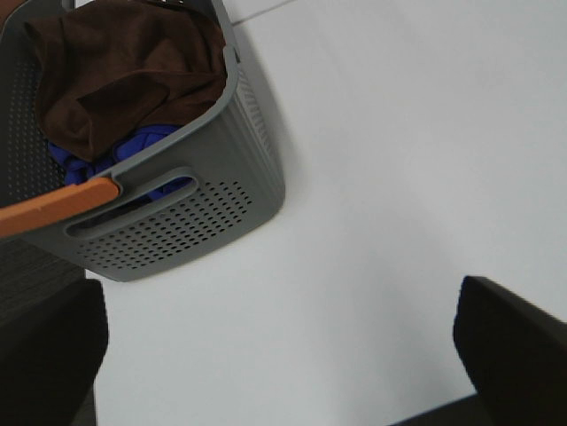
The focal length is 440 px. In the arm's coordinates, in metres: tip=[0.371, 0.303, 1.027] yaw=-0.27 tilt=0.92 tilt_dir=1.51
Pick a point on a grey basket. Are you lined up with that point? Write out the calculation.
Grey basket: pixel (223, 150)
Where the gripper would land if lowered straight down: (369, 407)
Error right in the picture: about -0.091 m
Error up in the picture: about 0.182 m
Picture right, in the arm's axes = (cos(yaw), sin(yaw)) = (cos(-0.27), sin(-0.27)) = (0.964, -0.267)
Picture up, in the arm's axes = (-sin(yaw), cos(yaw)) = (0.267, 0.964)
Move = error right * picture right + error up * picture up = -0.091 * (0.964, -0.267) + 0.182 * (0.267, 0.964) = (-0.039, 0.200) m
New position = tip + move = (0.371, 0.303) + (-0.039, 0.200) = (0.332, 0.503) m
Distance to move = sqrt((-0.039)^2 + 0.200^2) = 0.204 m
Lined up (within 0.02 m)? 0.204 >= 0.02, so no
